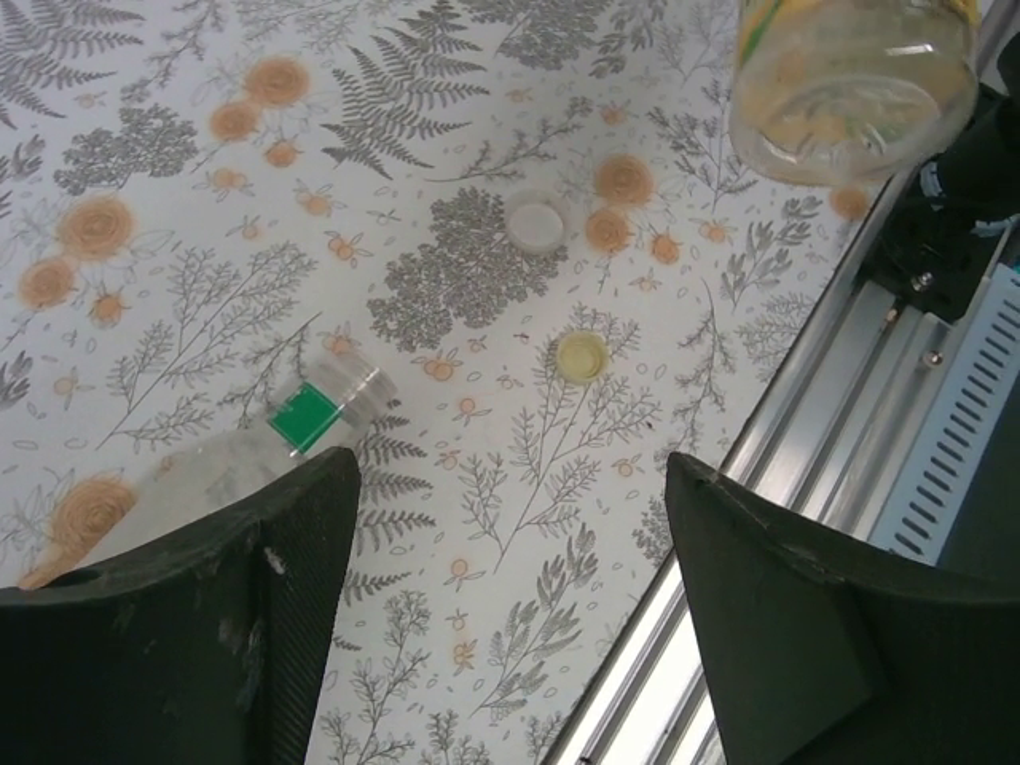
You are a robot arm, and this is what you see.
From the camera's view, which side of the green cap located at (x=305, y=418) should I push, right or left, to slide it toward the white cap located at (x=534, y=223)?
Left
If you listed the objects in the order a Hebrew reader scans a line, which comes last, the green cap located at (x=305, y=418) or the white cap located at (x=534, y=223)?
The green cap
